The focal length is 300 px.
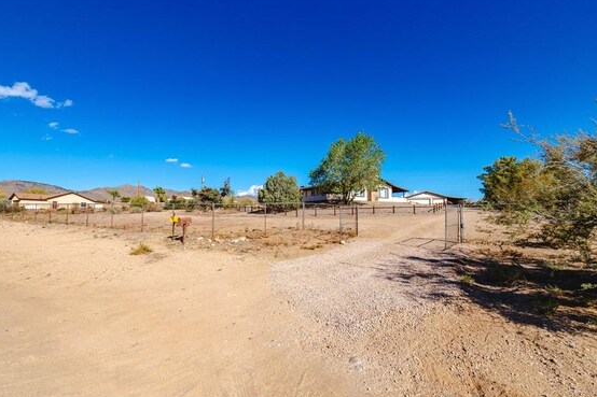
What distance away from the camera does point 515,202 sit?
609cm

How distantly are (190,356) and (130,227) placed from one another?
19.8 metres

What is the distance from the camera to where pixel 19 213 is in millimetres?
38235

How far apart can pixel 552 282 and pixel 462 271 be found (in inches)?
74.0

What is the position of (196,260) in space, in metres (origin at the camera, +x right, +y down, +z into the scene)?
(-3.34, 2.07, 10.06)

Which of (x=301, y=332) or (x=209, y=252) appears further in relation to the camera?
(x=209, y=252)

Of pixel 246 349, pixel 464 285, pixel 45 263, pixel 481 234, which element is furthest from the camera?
pixel 481 234

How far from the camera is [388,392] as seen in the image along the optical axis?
3.24m

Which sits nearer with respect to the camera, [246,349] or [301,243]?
[246,349]

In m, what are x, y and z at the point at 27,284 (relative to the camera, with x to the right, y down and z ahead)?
(-7.04, 2.25, 8.04)

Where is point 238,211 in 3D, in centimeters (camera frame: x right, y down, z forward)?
(-882, 196, 4517)

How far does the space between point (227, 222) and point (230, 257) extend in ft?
50.9

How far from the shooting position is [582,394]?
2.97 m

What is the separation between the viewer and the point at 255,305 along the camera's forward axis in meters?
6.14

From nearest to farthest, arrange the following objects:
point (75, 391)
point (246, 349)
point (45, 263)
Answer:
point (75, 391), point (246, 349), point (45, 263)

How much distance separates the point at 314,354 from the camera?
163 inches

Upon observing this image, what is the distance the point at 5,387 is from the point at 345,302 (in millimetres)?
4960

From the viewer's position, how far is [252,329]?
5.00 meters

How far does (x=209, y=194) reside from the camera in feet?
183

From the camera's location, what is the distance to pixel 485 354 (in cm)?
385

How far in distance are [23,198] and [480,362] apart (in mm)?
89688

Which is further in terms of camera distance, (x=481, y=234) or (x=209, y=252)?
(x=481, y=234)

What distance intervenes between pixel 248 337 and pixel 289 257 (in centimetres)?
583
